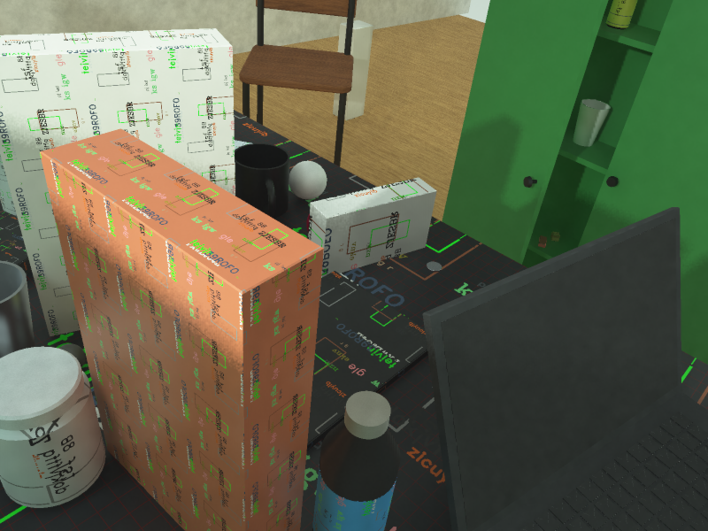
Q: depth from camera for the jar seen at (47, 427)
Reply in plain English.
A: About 0.44 m from the camera.
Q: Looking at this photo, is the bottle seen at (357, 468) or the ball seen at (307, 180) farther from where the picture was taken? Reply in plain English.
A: The ball, I'd say.
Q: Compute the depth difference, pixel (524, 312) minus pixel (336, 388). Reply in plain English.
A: Around -0.12 m, I think.
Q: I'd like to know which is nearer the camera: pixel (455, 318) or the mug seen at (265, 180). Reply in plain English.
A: Pixel (455, 318) is nearer the lens.
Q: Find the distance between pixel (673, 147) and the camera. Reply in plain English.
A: It's about 1.41 m away.
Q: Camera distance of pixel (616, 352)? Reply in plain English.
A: Somewhere near 0.57 m.
